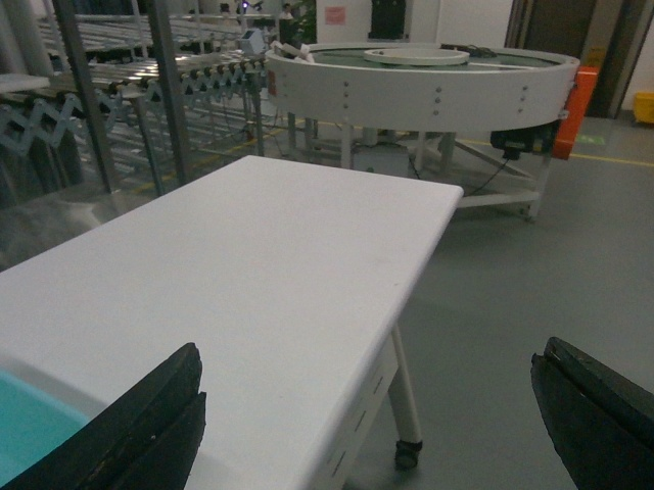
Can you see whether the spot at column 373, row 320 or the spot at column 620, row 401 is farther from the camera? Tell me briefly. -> The spot at column 373, row 320, by depth.
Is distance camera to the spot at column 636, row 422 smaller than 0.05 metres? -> no
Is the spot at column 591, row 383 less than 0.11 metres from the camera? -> yes
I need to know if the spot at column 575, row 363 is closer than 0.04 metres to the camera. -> no
